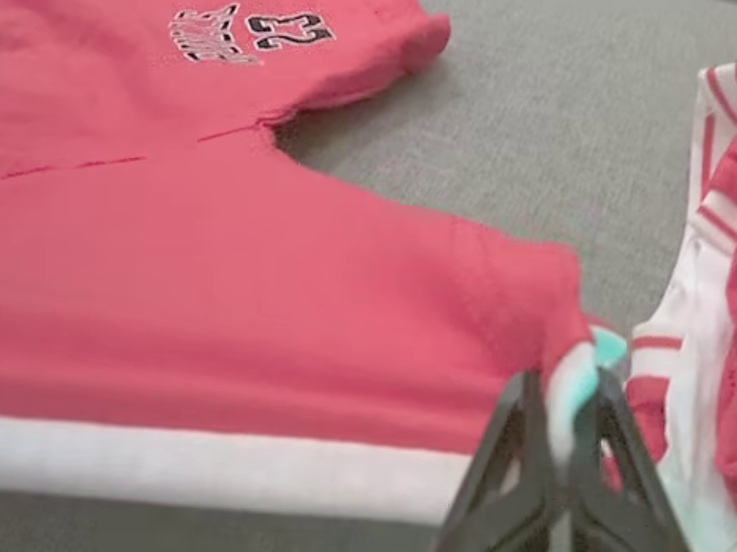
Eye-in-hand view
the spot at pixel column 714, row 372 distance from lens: 20.0 cm
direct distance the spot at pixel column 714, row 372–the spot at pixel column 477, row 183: 11.6 cm
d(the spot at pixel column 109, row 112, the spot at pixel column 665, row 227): 20.0 cm
